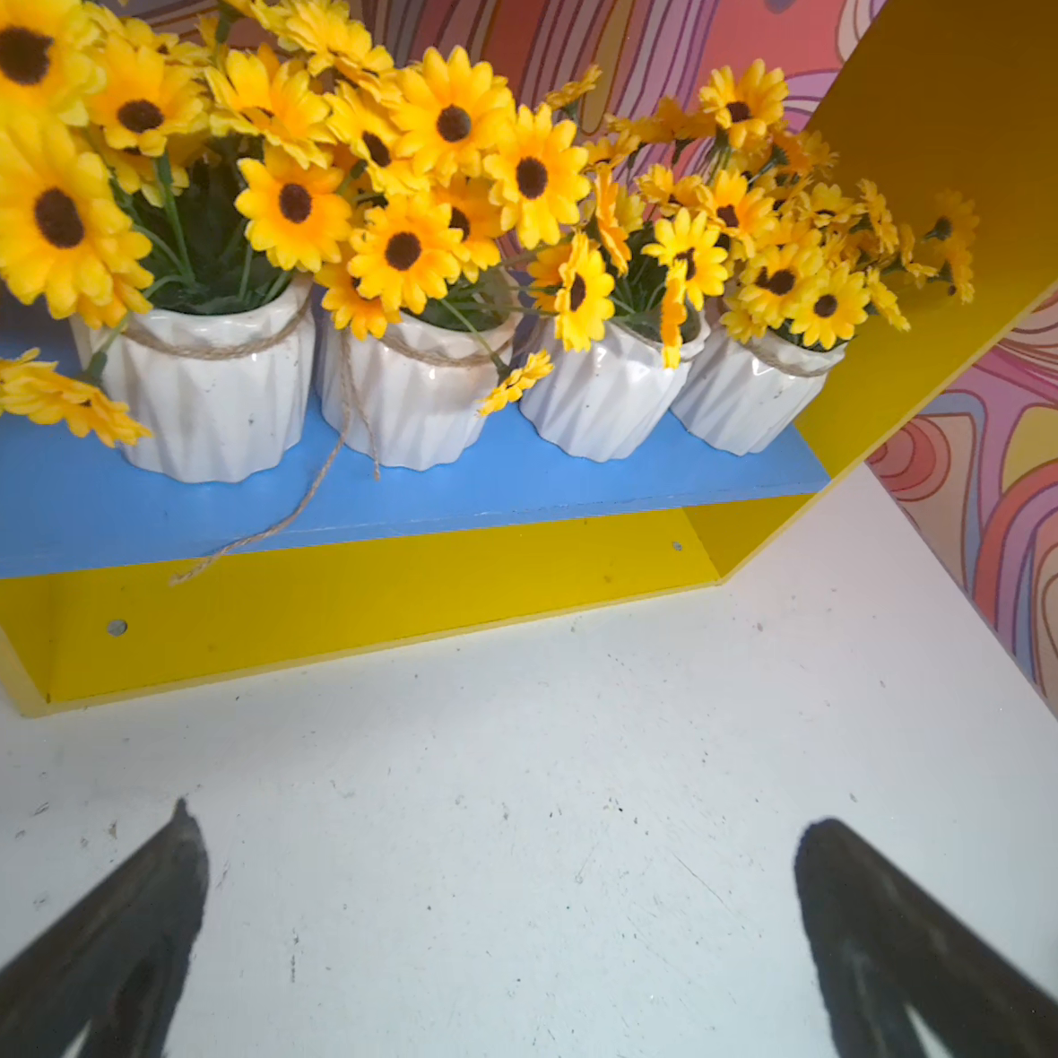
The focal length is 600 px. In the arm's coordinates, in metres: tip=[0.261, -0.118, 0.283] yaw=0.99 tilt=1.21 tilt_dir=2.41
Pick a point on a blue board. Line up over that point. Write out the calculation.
Blue board: pixel (72, 510)
Going straight down, the gripper lands at: (301, 995)
Gap right in the image ≈ -0.131 m
Gap up in the image ≈ 0.132 m
Image right, in the arm's axes = (cos(yaw), sin(yaw)) = (cos(0.99), sin(0.99)) = (0.549, 0.836)
Image up, in the arm's axes = (-sin(yaw), cos(yaw)) = (-0.836, 0.549)
Move = gap right × image right + gap up × image up = -0.131 × (0.549, 0.836) + 0.132 × (-0.836, 0.549) = (-0.182, -0.037) m
Target = tip + move = (0.261, -0.118) + (-0.182, -0.037) = (0.079, -0.155) m
Distance to move = √((-0.182)² + (-0.037)²) = 0.186 m
Lined up to begin with (within 0.02 m)? 0.186 ≥ 0.02, so no
